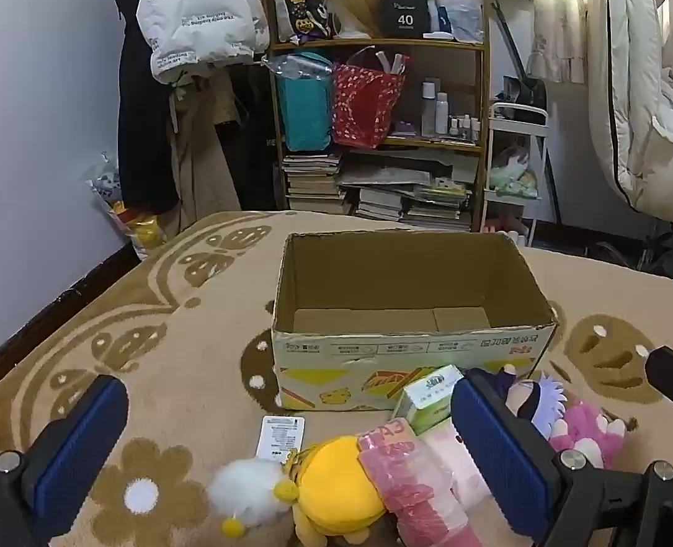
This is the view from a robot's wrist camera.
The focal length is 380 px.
What distance separates the point at (246, 121) from the camera? roughly 128.0 centimeters
How much is the distance from the point at (246, 121) to the point at (219, 546)? roughly 131.6 centimeters
What's the depth to the point at (564, 137)? roughly 120.7 centimeters
